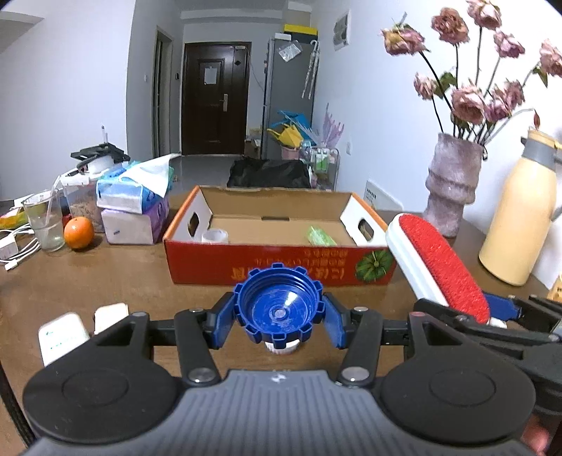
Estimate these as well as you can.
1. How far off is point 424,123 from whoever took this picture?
95.9 centimeters
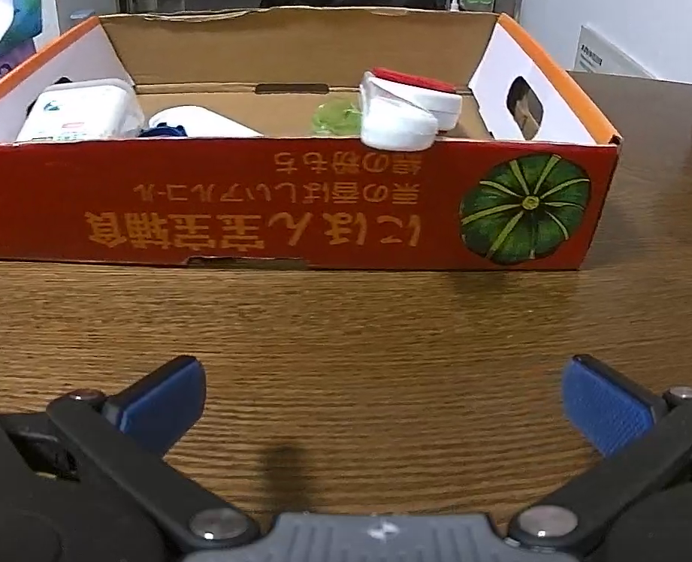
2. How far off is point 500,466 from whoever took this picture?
18.1 centimeters
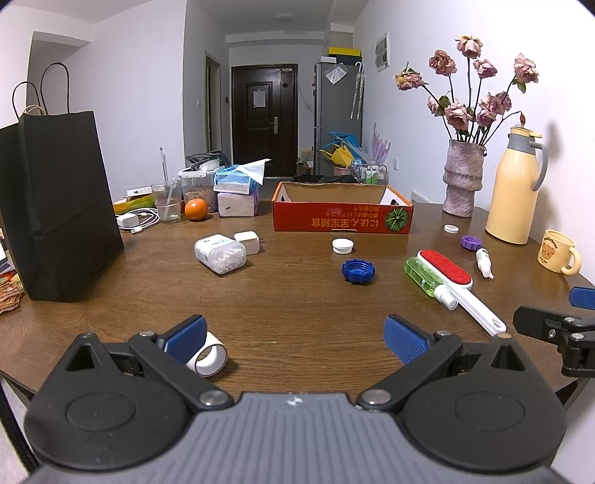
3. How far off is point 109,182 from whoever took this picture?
270.3 centimeters
